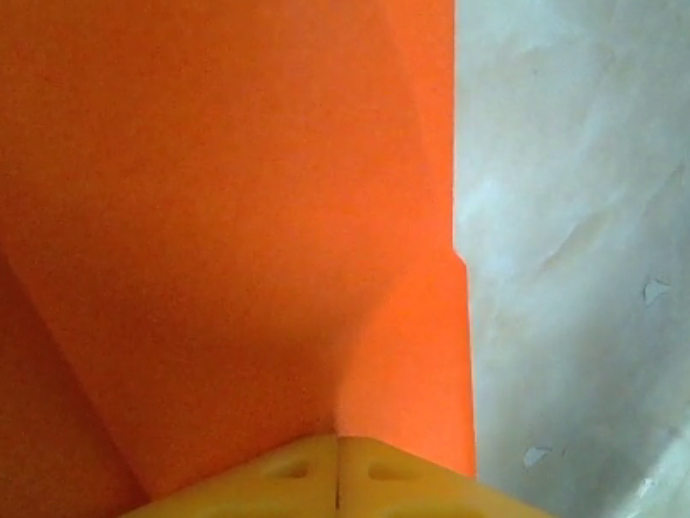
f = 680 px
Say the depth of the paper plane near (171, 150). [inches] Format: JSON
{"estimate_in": 2.5}
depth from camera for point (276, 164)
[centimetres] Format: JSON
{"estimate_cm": 7.2}
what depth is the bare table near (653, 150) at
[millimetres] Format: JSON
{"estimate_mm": 141}
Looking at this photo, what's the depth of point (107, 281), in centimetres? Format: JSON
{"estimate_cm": 6.3}
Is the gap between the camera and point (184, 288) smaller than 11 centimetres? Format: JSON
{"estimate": true}
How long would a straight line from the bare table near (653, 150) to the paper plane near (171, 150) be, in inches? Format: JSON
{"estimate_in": 4.4}
